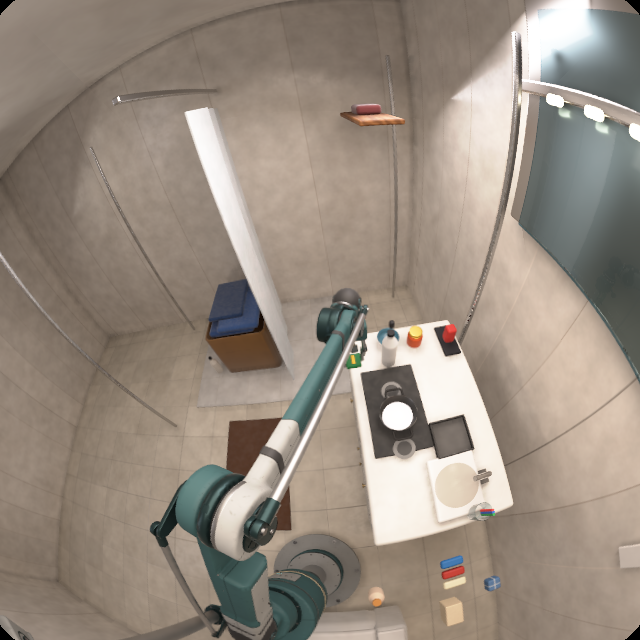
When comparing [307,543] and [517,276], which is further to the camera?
[307,543]

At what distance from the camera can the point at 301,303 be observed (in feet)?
9.094

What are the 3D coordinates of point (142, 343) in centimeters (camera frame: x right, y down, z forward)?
(-219.8, 29.1, 278.9)

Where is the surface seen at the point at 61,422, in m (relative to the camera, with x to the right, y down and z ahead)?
(-2.937, 1.165, 1.842)

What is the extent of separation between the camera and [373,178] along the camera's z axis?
73.51 inches

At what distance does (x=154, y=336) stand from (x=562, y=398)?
3647 mm

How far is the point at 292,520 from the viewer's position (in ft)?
4.731

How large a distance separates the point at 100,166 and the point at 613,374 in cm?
304.6

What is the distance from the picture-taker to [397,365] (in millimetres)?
1183

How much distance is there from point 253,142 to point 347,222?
3.345ft

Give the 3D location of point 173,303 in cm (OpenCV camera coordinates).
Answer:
(-163.6, -18.4, 266.7)

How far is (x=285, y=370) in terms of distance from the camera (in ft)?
7.404

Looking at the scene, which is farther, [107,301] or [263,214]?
[107,301]

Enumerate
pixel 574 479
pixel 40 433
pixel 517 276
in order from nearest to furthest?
pixel 574 479, pixel 517 276, pixel 40 433

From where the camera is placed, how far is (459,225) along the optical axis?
1350 millimetres

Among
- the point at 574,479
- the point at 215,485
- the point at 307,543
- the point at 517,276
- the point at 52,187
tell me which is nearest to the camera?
the point at 215,485

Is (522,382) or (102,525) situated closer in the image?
(522,382)

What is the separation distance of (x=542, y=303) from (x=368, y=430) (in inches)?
34.16

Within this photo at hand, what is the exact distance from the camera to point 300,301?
2.794 m

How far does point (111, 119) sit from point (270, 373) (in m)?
2.561

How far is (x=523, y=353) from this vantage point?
3.073 feet

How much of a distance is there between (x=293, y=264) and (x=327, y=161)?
39.85 inches

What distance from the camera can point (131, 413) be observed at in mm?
2145
